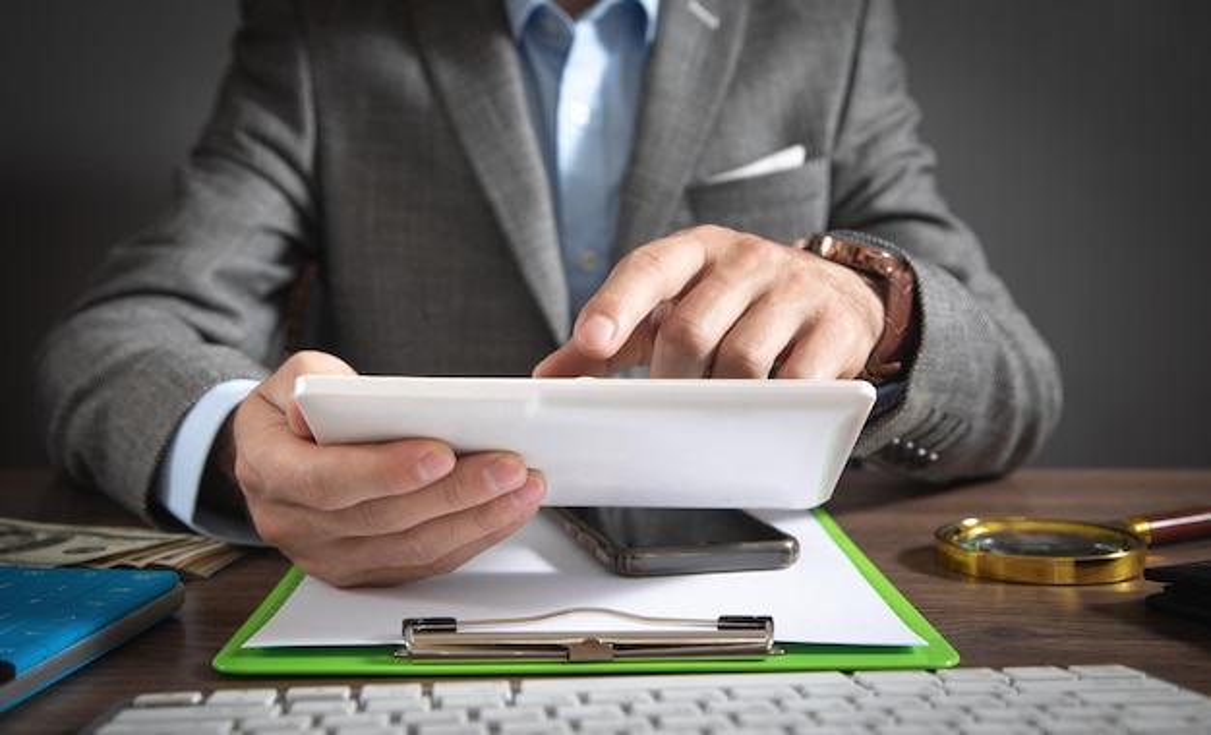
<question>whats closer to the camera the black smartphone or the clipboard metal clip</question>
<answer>clipboard metal clip</answer>
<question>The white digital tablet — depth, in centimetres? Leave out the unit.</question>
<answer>59.4</answer>
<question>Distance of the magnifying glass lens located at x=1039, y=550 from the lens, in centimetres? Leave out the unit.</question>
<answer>71.6</answer>
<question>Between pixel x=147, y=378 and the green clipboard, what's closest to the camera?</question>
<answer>green clipboard</answer>
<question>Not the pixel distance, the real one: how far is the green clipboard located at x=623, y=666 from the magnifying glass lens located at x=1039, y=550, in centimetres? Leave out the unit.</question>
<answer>20.7</answer>
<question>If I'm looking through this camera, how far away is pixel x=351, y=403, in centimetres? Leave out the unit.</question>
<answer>58.4</answer>
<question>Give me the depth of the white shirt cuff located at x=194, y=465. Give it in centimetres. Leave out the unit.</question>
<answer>76.4</answer>
